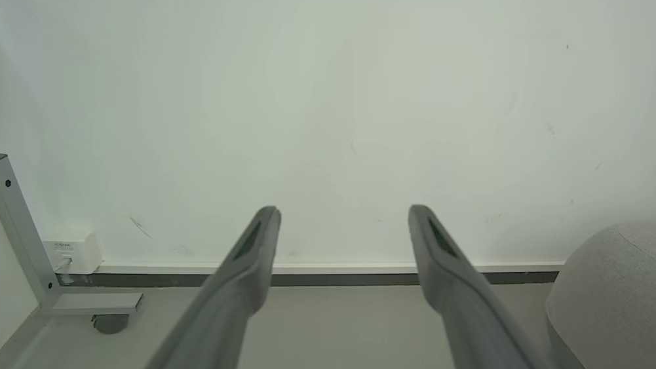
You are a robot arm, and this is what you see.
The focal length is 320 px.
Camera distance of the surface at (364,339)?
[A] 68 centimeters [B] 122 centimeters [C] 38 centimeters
A
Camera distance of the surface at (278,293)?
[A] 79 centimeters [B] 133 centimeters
A
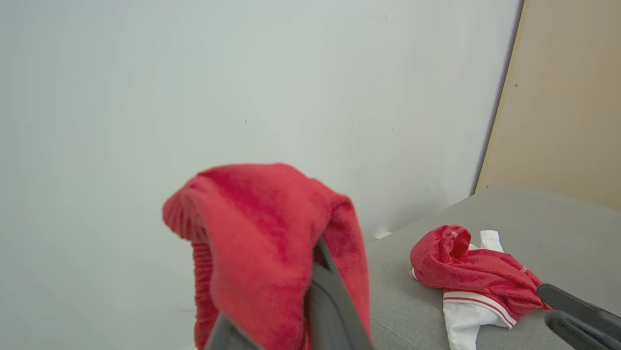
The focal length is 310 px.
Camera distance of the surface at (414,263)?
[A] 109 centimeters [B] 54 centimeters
B
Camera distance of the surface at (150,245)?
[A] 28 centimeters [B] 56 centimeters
B
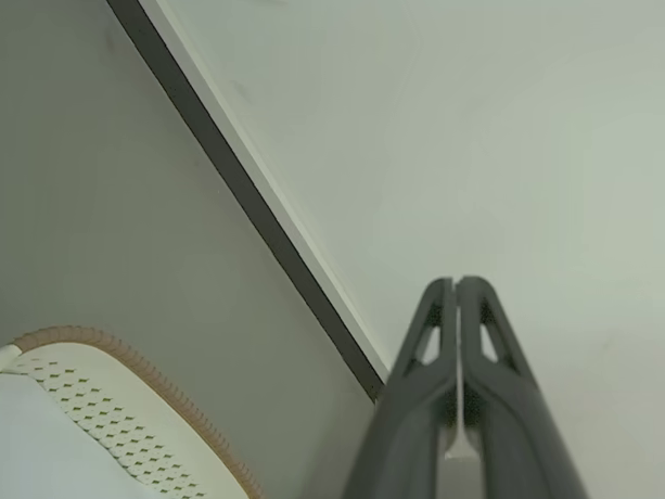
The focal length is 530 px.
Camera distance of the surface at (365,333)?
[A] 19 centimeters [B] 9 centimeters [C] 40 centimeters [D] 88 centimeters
D
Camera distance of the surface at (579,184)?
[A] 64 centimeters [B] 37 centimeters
A
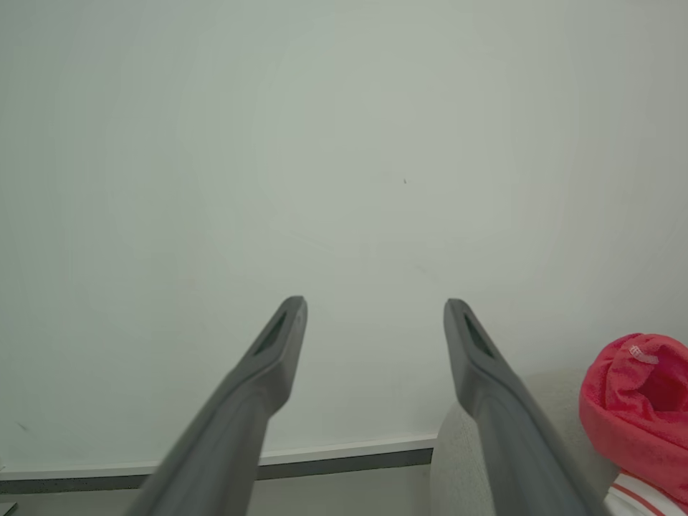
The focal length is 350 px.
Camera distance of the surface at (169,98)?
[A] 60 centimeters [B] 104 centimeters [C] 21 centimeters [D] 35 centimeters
A
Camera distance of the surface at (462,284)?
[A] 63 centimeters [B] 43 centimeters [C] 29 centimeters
A
